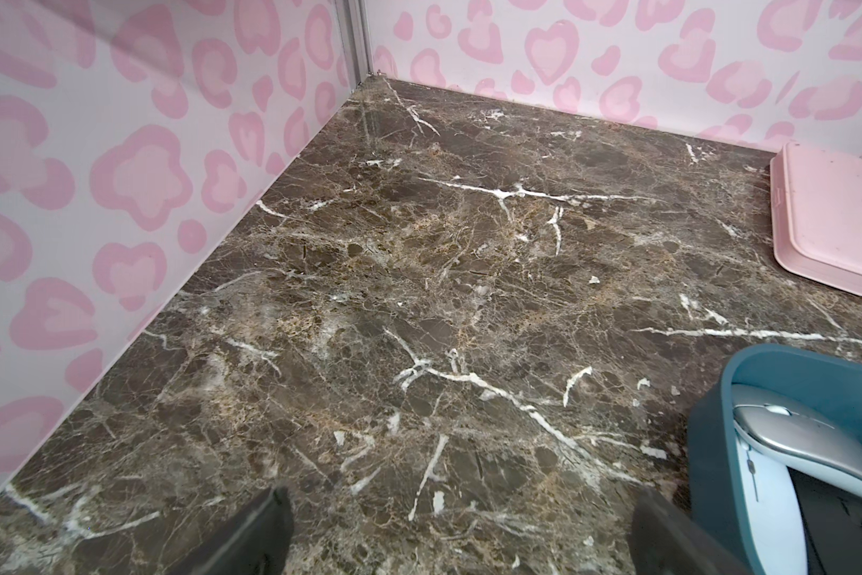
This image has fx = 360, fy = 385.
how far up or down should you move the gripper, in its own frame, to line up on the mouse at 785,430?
3.1 inches down
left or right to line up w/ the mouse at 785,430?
right
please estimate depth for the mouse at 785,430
roughly 8.8 inches
